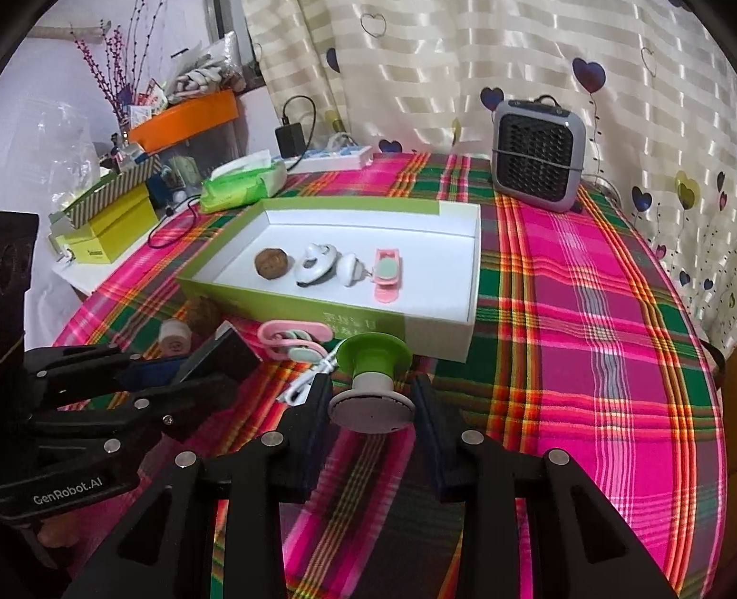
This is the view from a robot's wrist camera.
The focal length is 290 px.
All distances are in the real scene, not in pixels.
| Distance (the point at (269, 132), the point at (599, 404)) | 752 mm |
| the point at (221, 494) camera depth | 61 mm |
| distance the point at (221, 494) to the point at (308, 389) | 95 mm |
